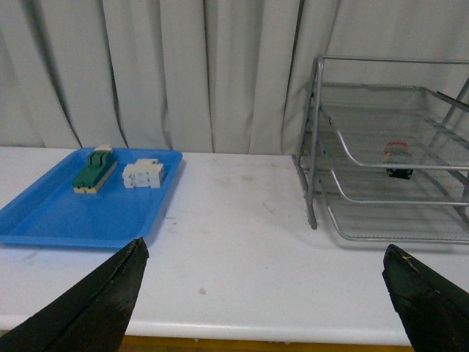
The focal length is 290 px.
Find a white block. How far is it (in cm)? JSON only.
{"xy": [144, 174], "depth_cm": 59.7}
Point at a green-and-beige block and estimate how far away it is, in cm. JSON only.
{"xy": [94, 171], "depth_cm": 61.3}
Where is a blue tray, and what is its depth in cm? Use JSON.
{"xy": [52, 213], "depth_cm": 53.5}
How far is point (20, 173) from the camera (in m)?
0.657
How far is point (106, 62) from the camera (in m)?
0.631
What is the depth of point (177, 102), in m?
0.668
